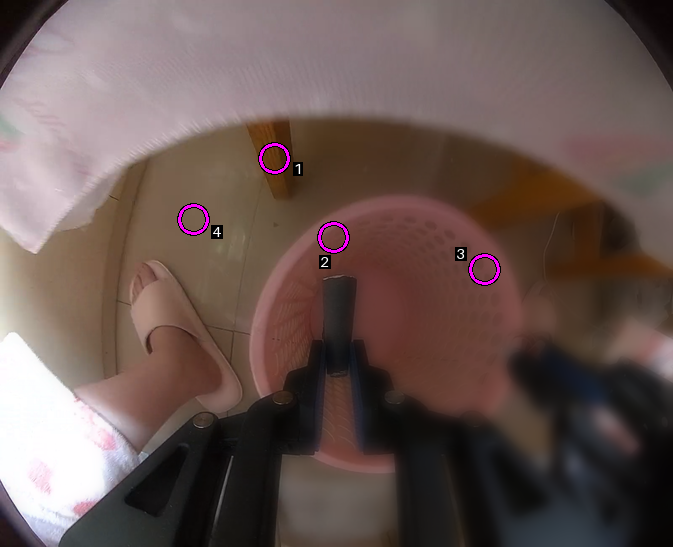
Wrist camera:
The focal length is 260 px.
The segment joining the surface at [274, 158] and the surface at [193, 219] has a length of 21 centimetres.
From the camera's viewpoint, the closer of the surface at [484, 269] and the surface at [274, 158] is the surface at [484, 269].
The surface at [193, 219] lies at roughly 38 centimetres from the camera.
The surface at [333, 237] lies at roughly 20 centimetres from the camera.
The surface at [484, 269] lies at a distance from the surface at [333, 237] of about 15 centimetres.
